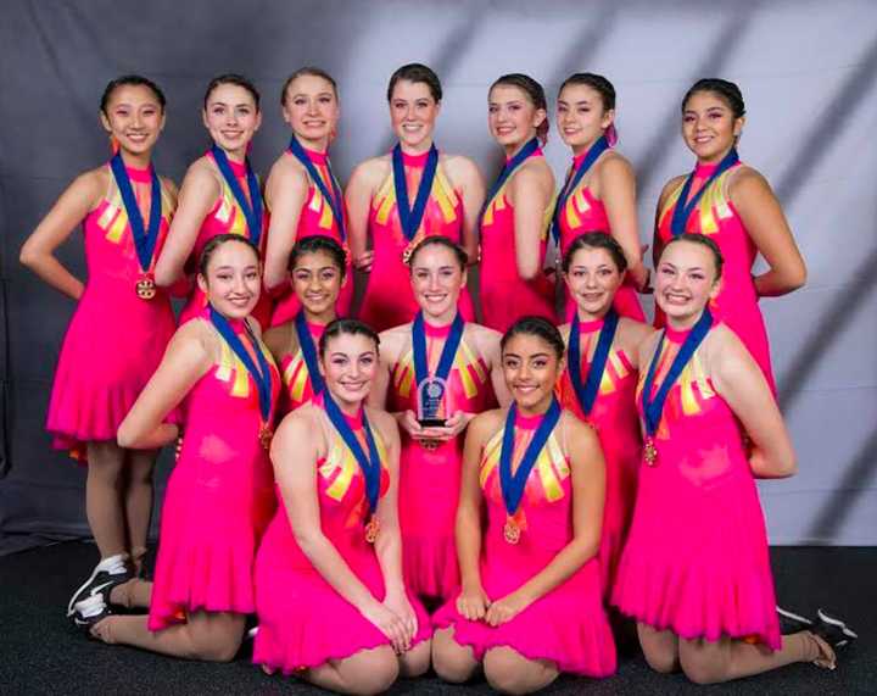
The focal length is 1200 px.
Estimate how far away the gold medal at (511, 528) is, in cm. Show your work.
Endpoints: (514, 517), (510, 543)
Physical size: about 7.9 cm
Size in the image = sqrt((514 - 510)^2 + (543 - 517)^2) = 26 px
Depth = focal length * physical size / size in the image = 1200 * 7.9 / 26 = 364.6 cm
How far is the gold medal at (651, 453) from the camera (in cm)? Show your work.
Endpoints: (651, 438), (649, 466)
Physical size: about 8.2 cm
Size in the image = sqrt((651 - 649)^2 + (466 - 438)^2) = 28 px
Depth = focal length * physical size / size in the image = 1200 * 8.2 / 28 = 351.4 cm
